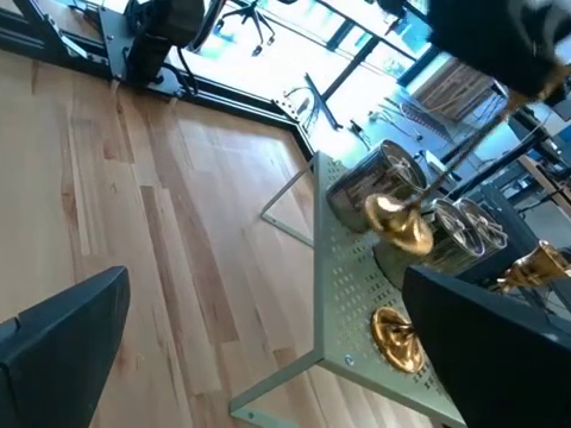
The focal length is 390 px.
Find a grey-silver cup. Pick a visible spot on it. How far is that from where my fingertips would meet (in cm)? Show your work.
Where the fingertips would meet: pixel (275, 280), depth ≈ 10.9 cm
Grey-silver cup: pixel (388, 174), depth ≈ 41.7 cm
Forward = object depth − fingertip depth = 41.7 − 10.9 = 30.8 cm
Right of the fingertips ≈ 15.2 cm
Down from the fingertips ≈ -6.2 cm
Distance = √(forward² + right² + down²) = √(30.8² + 15.2² + (-6.2)²) = 34.9 cm
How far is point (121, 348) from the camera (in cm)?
38.8
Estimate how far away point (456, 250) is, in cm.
40.6
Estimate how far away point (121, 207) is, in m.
0.496
